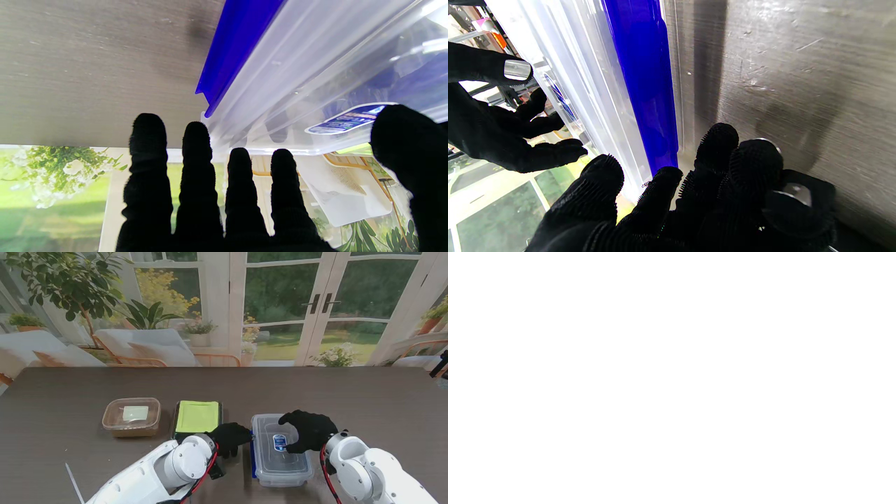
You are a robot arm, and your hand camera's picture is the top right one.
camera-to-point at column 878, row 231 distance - 95 mm
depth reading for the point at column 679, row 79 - 146 mm
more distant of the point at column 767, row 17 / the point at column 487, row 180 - the point at column 487, row 180
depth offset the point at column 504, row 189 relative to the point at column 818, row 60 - 519 mm
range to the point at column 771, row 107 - 102 mm
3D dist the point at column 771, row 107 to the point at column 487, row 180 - 871 mm
